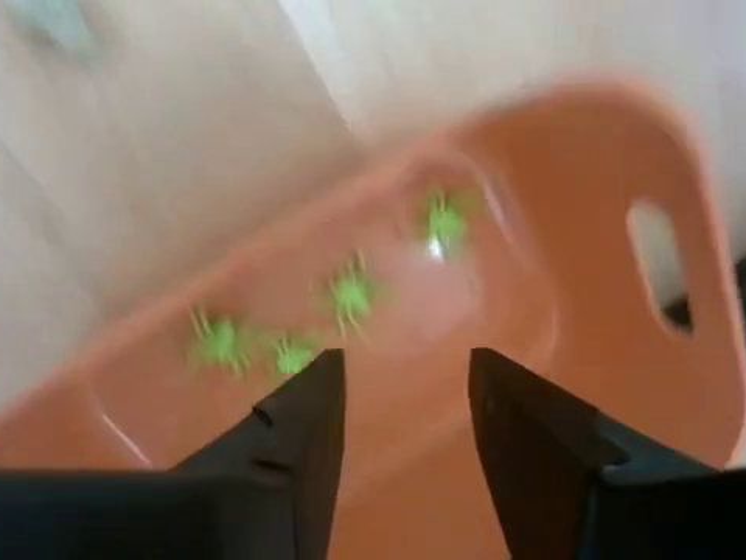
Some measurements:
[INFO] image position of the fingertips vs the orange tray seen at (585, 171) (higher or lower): lower
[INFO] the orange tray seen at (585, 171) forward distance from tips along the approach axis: 6 cm
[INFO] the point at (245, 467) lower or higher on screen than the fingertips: lower
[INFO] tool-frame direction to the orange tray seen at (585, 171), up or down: up
